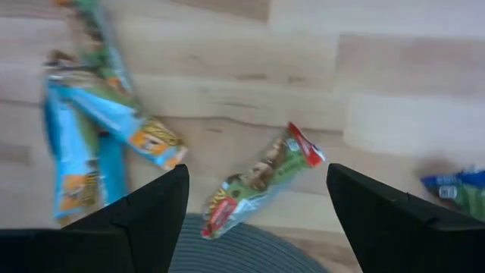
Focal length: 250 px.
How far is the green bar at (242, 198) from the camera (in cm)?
21.3
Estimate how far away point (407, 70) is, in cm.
17.7
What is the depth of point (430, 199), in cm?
19.1
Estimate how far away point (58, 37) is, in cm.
23.5
